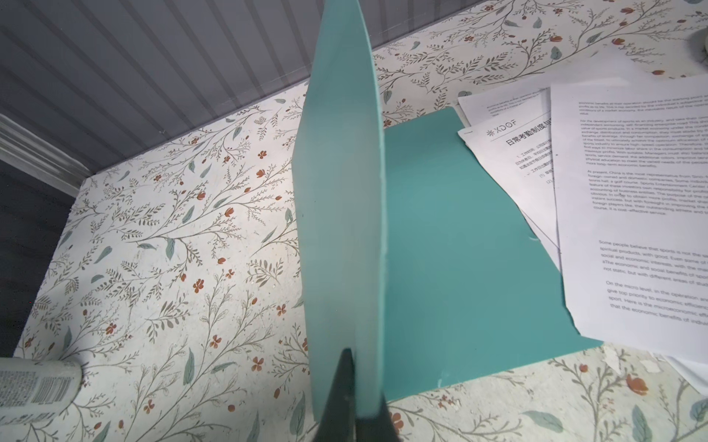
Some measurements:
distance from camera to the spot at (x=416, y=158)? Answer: 33.4 cm
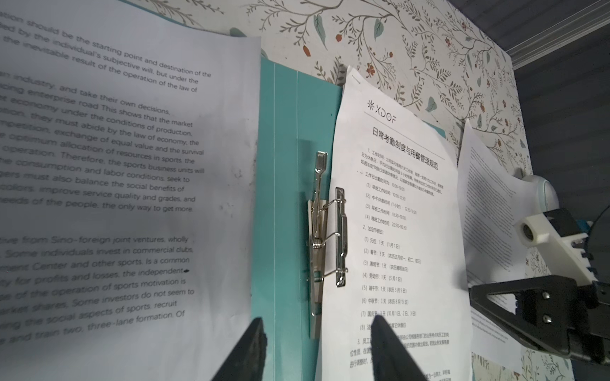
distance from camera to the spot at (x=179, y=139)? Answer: 15.1 cm
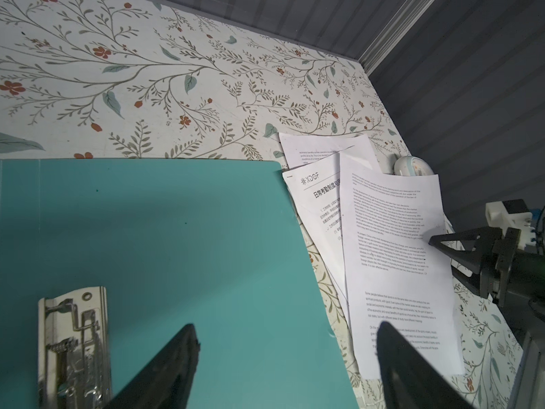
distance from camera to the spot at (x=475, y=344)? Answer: 36.4 cm
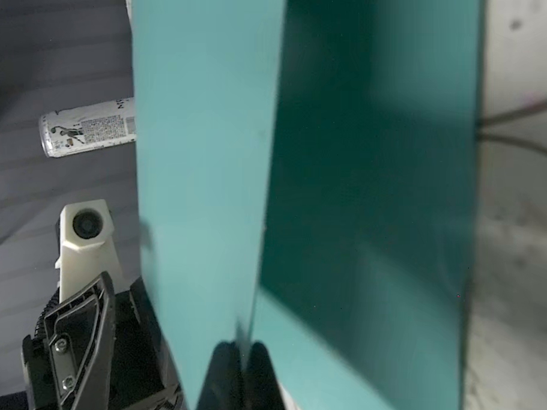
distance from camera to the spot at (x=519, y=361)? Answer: 8.5 cm
